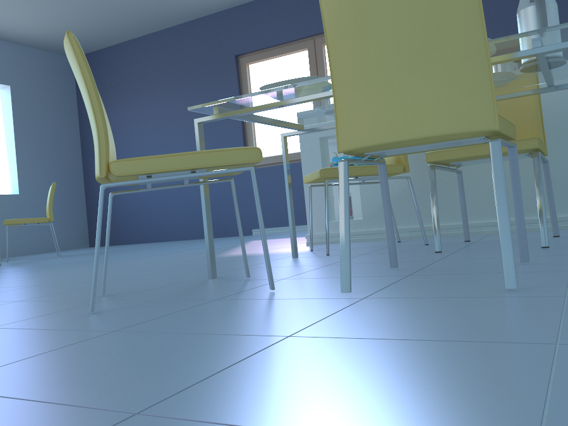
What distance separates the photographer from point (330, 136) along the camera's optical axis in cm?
324

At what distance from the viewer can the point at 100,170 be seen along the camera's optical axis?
1.37 metres

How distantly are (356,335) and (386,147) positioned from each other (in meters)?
0.57

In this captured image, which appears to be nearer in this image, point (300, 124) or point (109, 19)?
point (300, 124)

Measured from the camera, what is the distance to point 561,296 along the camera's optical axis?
3.44 feet

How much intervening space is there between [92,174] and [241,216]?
2.32m

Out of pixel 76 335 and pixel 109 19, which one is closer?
pixel 76 335

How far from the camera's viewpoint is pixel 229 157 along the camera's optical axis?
1431 millimetres

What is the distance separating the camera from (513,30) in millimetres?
4771

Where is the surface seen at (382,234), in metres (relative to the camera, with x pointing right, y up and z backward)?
(0.54, -0.12, -3.09)

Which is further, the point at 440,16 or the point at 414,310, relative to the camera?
the point at 440,16

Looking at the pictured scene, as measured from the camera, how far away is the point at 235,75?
609cm

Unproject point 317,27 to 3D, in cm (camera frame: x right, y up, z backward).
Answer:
(34, 186, -561)

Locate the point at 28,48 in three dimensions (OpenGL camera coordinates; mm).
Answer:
(-3086, 1990, -6652)

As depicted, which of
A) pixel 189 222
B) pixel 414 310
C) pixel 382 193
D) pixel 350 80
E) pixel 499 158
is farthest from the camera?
pixel 189 222

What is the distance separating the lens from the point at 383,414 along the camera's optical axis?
0.54m

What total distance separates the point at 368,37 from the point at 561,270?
0.72 metres

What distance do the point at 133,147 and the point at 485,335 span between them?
6459 mm

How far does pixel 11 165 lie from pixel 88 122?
3.80 ft

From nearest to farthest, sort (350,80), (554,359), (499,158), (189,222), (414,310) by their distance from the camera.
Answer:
(554,359), (414,310), (499,158), (350,80), (189,222)

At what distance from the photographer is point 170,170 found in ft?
4.60

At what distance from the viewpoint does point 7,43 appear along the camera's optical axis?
21.0 ft

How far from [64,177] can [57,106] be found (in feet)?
2.97
